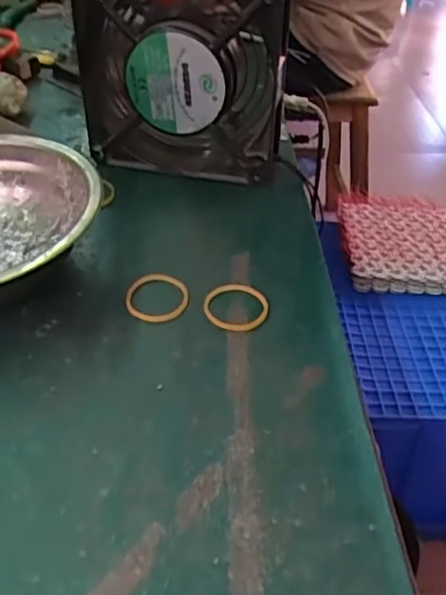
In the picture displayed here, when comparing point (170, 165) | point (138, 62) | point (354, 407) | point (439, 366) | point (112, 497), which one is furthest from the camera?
point (439, 366)

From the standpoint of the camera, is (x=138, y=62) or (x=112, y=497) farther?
(x=138, y=62)

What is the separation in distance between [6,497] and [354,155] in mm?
1239

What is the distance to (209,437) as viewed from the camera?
24.7 centimetres

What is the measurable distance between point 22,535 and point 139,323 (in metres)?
0.112

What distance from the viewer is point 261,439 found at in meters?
0.248

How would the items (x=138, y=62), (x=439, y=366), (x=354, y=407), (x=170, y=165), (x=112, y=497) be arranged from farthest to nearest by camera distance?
1. (x=439, y=366)
2. (x=170, y=165)
3. (x=138, y=62)
4. (x=354, y=407)
5. (x=112, y=497)

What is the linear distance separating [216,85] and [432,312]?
79.3cm

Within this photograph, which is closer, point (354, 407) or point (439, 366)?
point (354, 407)

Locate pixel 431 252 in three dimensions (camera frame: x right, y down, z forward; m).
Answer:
(0.377, -0.081, 1.126)

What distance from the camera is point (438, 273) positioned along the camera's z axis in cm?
107.9

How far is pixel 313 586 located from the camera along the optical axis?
0.203m

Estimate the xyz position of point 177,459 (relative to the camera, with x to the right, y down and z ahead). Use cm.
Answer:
(-1.7, 6.2, 23.9)

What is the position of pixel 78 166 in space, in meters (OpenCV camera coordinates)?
(-0.075, -0.068, 0.325)

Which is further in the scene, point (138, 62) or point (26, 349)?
point (138, 62)

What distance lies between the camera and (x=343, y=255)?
1.105 metres

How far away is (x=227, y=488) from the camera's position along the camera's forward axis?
0.230 m

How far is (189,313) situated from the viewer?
0.990 ft

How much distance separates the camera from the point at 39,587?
0.655 feet

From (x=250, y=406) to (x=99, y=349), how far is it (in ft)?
0.246

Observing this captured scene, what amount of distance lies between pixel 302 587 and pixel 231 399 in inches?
3.17

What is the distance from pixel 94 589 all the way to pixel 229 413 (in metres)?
0.085

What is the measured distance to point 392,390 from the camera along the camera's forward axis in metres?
0.910
